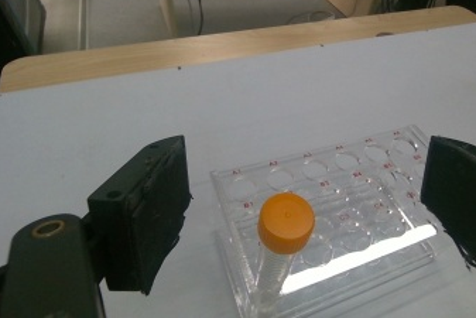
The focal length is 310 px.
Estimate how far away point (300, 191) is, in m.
0.184
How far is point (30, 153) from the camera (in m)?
0.268
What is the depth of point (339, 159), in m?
0.204
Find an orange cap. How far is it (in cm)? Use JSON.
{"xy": [287, 219], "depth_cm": 11.2}
